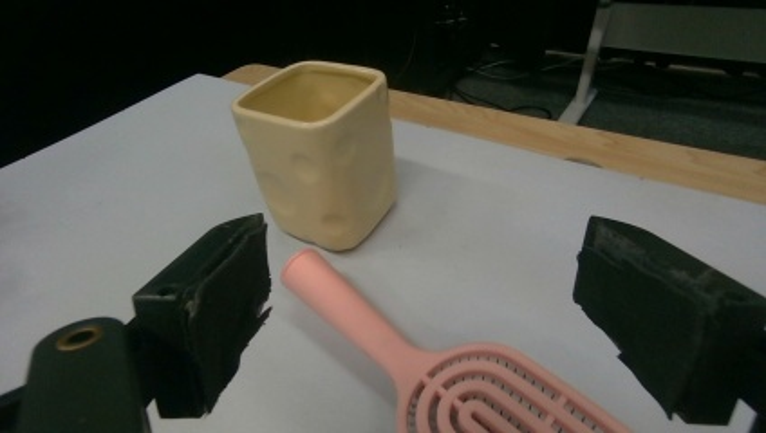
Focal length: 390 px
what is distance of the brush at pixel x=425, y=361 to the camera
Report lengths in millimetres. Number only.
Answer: 199
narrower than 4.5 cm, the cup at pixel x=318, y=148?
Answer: No.
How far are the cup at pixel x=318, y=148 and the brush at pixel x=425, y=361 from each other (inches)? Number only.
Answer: 5.1
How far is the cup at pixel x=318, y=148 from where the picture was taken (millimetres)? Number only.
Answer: 226
